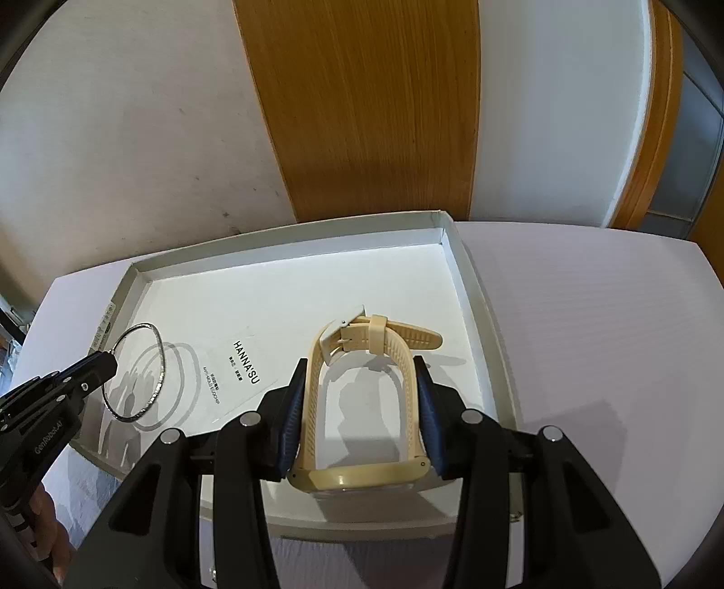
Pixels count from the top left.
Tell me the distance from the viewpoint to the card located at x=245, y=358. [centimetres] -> Roughly 16.4cm
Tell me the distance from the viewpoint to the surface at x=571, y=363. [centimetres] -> Roughly 13.3cm
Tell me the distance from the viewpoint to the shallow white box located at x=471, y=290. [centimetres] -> Roughly 15.3cm
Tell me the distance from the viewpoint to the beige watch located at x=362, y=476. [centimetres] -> Roughly 6.8cm
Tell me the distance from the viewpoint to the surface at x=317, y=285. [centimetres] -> Roughly 19.4cm
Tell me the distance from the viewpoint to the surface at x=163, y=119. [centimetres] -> Roughly 16.9cm
